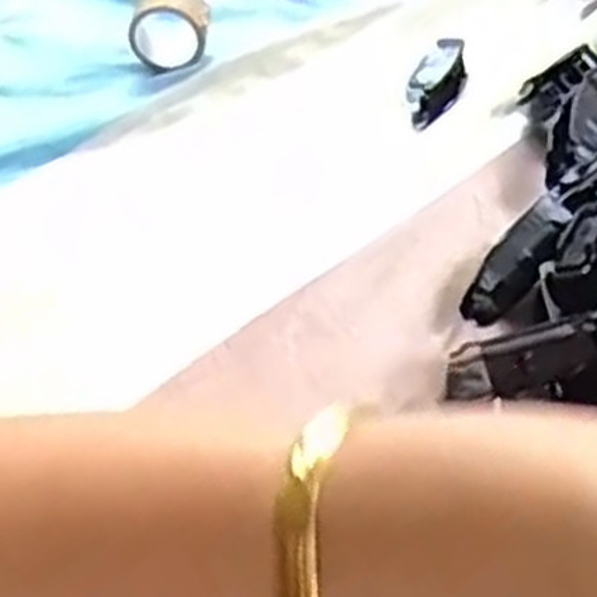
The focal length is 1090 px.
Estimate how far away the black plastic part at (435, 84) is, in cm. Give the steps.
Edges: (463, 41), (411, 120)
Physical size ~ 4.0 cm
Size in the image = sqrt((463 - 411)**2 + (120 - 41)**2) = 95 px
Depth = focal length * physical size / size in the image = 1090 * 4.0 / 95 = 45.9 cm
